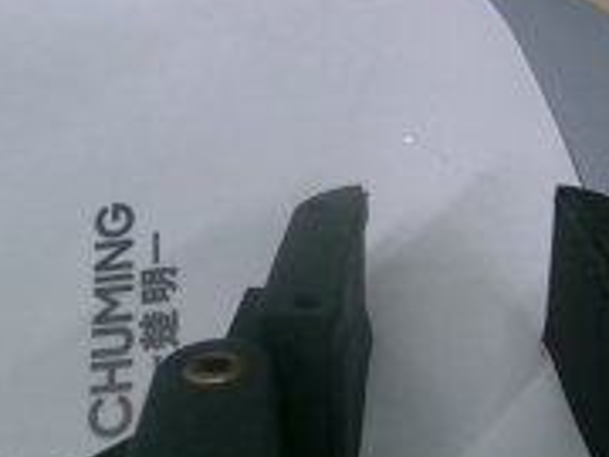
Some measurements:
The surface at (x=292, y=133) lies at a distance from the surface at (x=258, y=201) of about 1.7 cm.
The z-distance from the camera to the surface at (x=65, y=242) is 11.6 cm.
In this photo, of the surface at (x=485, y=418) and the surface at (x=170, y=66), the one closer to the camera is the surface at (x=485, y=418).
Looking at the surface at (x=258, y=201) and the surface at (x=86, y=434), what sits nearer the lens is the surface at (x=86, y=434).
